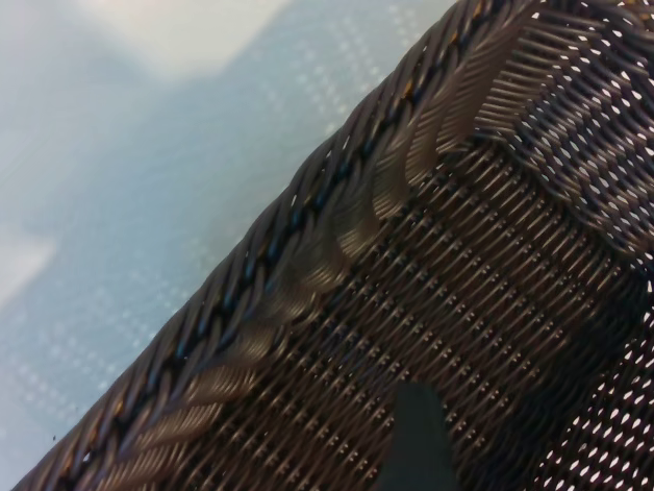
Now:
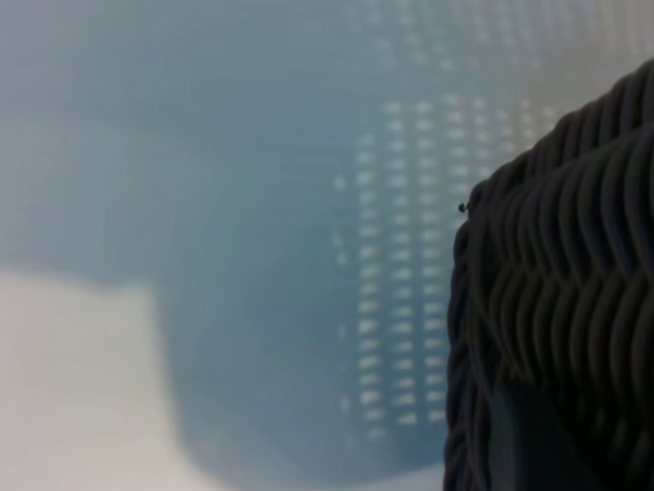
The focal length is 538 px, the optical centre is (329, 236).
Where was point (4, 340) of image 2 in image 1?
[51, 288]
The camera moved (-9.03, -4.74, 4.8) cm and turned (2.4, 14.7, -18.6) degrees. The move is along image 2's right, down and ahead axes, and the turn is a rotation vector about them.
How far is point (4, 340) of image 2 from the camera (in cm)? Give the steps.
Match in image 1: (51, 288)
Lens distortion: small
Corrected for the turn = (51, 288) rotated by (-2.4, -14.7, 18.6) degrees = (-161, 188)
Shift in x = -161 - 4 = -165 px
Pixels from centre = -161 - 329 = -490 px
Depth = (focal length * move right - pixels from centre * move ahead) / shift = (538 * (-9.03) - (-490) * 4.8) / (-165) = (-4858.14 - (-2352)) / (-165) = -2506.14 / (-165) = 15.2 cm
